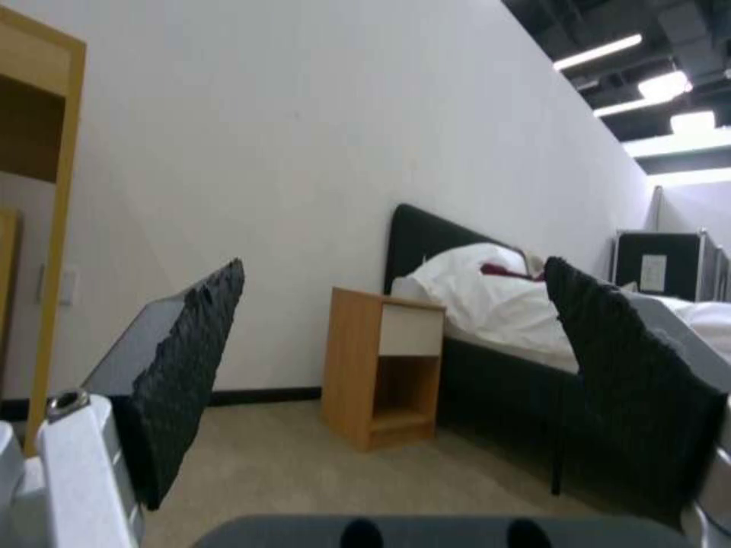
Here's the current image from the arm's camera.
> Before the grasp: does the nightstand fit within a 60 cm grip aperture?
Yes
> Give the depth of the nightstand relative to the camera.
140 cm
